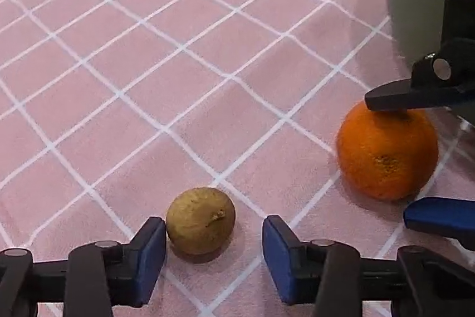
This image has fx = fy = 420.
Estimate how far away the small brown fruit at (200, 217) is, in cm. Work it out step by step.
True span ≈ 3.0 cm
Edges: (195, 187), (208, 258)
Span in the image = sqrt((208 - 195)^2 + (258 - 187)^2) = 72 px
Distance = focal length * true span / span in the image = 420 * 3.0 / 72 = 17.5 cm
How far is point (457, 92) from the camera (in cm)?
11.4
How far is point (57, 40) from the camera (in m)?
0.26
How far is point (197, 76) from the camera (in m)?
0.24
